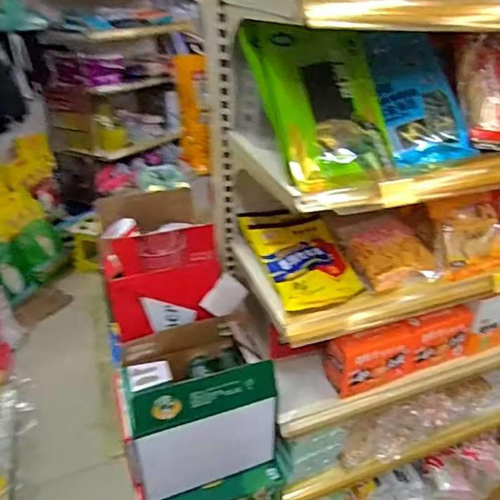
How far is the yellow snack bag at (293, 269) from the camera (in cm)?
95.9
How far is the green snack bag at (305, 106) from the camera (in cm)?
73.6
